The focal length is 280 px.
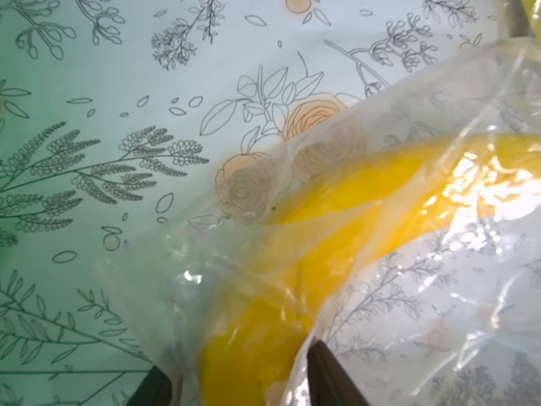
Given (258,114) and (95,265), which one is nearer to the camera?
(95,265)

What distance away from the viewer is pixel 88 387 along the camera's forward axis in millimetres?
93

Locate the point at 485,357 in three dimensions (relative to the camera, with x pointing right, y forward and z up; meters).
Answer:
(0.092, 0.134, -0.063)

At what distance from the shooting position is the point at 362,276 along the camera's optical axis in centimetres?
12.4

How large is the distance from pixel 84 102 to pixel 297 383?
126 millimetres

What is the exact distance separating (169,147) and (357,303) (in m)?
0.098

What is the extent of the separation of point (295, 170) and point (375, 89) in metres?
0.056

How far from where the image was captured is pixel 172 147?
110 millimetres

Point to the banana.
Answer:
(335, 215)

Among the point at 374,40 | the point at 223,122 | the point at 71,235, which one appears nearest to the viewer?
the point at 71,235

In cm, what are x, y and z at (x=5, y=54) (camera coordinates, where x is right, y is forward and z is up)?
(-10.3, 9.7, 5.4)

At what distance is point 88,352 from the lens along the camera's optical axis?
9.4 cm

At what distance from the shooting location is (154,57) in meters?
0.112

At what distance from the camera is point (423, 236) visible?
132mm

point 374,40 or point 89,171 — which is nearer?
point 89,171

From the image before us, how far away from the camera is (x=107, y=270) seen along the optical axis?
0.323ft

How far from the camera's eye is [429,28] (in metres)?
0.151

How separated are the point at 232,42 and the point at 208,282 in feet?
0.319
